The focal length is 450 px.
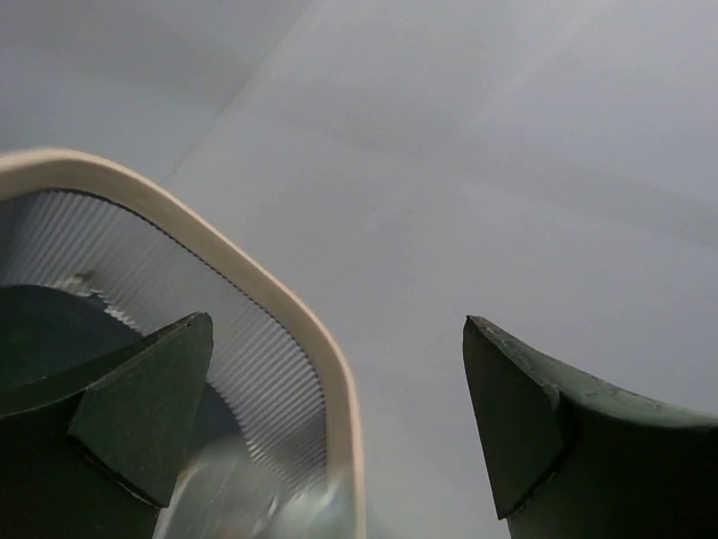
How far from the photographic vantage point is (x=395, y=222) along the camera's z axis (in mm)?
605

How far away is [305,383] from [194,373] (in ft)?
0.746

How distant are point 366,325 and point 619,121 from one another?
1.336 ft

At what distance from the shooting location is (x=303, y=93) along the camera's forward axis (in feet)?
1.922

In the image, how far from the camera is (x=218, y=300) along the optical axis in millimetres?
364

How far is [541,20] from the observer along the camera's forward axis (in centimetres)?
52.9

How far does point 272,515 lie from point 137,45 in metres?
0.412

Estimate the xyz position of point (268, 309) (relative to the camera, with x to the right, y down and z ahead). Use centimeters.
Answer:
(-7.4, 3.3, 36.5)

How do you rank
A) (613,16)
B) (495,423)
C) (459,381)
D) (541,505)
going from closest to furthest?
(541,505)
(495,423)
(613,16)
(459,381)

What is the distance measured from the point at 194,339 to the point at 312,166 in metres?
0.499

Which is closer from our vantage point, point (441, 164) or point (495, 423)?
point (495, 423)

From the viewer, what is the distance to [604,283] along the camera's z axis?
1.882 ft

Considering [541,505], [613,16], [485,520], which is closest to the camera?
[541,505]

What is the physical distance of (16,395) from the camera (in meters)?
0.079

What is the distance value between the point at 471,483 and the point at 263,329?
480mm

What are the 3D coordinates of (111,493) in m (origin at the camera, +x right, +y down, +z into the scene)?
(-0.050, 0.045, 0.088)

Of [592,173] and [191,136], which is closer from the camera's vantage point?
[592,173]

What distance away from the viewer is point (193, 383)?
132 mm

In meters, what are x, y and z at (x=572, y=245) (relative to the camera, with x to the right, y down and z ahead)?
(0.270, -0.030, 0.570)

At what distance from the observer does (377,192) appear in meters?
0.600

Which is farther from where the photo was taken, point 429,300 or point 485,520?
point 485,520

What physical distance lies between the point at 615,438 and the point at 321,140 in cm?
57.5

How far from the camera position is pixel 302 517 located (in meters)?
0.260
